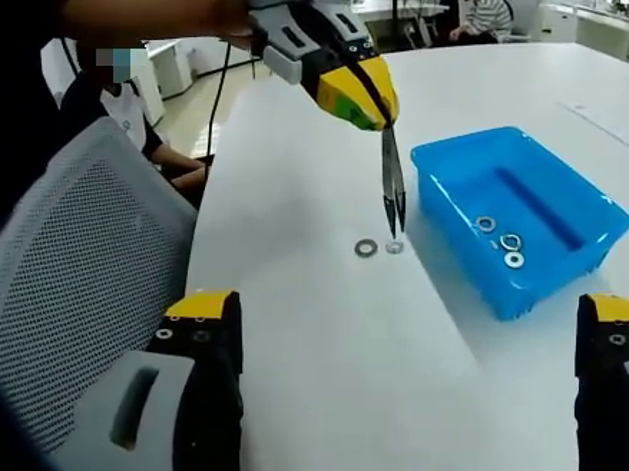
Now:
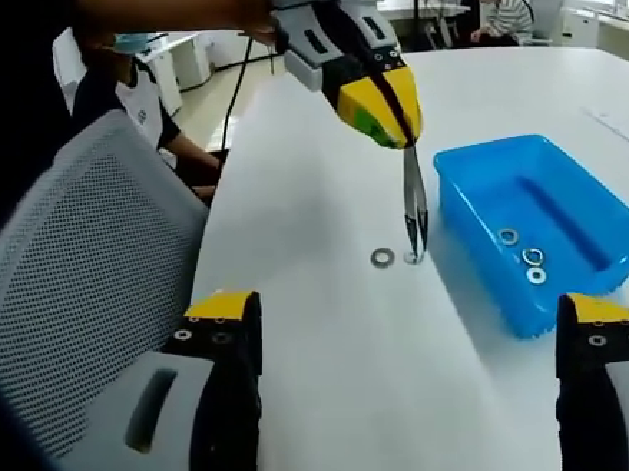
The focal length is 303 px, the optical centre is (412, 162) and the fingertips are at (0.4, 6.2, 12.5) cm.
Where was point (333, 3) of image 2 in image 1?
[307, 2]
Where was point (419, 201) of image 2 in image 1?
[397, 184]
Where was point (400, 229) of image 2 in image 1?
[380, 216]
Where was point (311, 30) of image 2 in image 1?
[288, 27]
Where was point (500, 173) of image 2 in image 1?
[477, 165]
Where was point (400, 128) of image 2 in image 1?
[378, 109]
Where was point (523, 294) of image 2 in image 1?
[502, 277]
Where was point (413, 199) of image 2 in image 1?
[391, 182]
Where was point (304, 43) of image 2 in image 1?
[282, 39]
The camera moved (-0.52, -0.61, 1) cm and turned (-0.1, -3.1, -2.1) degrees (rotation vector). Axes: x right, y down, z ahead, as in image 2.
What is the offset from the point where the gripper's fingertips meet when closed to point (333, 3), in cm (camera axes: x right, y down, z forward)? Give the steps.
Same point in image 1: (307, 2)
Lens distortion: too large to triangulate
Depth by eye ~ 19.8 cm
Right of the camera ~ -5.9 cm
Down from the camera ~ -11.8 cm
Offset = (right, down, depth) - fingertips = (-5.9, -11.8, 19.8) - (0.4, 6.2, 12.5) = (-6.3, -18.0, 7.3) cm
Is that point where the fingertips would close? no
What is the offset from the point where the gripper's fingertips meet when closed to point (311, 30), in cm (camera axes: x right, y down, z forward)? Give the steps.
Same point in image 1: (288, 27)
Lens distortion: too large to triangulate
Depth by eye ~ 18.0 cm
Right of the camera ~ -6.7 cm
Down from the camera ~ -8.7 cm
Offset = (right, down, depth) - fingertips = (-6.7, -8.7, 18.0) - (0.4, 6.2, 12.5) = (-7.1, -14.9, 5.5) cm
Is that point where the fingertips would close? no
